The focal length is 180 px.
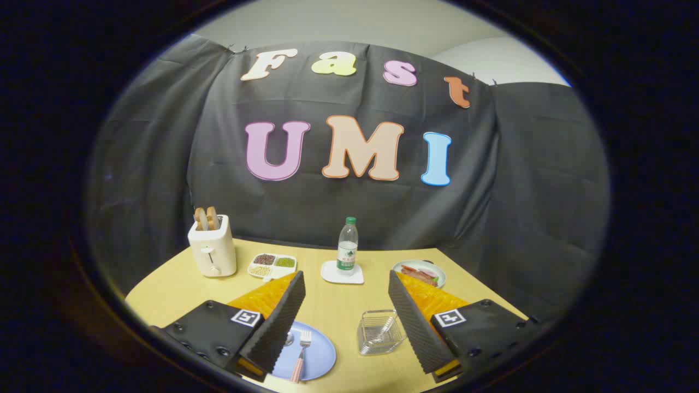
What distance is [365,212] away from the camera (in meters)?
0.807

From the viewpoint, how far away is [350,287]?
48.8cm

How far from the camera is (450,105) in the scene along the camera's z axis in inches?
30.79

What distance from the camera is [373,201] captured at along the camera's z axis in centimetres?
80.3

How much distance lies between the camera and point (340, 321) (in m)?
0.341

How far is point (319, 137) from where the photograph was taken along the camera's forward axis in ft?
2.369

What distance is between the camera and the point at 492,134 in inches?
31.70

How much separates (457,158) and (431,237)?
0.509 meters

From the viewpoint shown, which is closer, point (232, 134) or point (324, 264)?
point (324, 264)

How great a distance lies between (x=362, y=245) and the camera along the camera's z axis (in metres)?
0.836

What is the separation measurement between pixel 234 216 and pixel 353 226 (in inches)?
24.48

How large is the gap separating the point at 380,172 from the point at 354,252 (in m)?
0.435

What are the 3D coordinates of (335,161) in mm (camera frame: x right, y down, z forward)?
(-81, -208, 750)

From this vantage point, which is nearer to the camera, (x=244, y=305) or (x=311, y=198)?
(x=244, y=305)

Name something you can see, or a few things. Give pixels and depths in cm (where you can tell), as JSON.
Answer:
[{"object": "blue plate", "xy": [317, 357]}, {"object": "wire cutlery holder", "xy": [379, 331]}, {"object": "spoon", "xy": [288, 339]}, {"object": "white coaster", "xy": [341, 273], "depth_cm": 54.3}, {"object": "water bottle", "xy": [347, 247]}, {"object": "toaster", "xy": [213, 248], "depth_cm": 36.8}]

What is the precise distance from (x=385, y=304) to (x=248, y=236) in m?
0.720

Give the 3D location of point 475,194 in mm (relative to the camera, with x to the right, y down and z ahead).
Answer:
(689, -60, 845)

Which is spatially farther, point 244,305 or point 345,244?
point 345,244
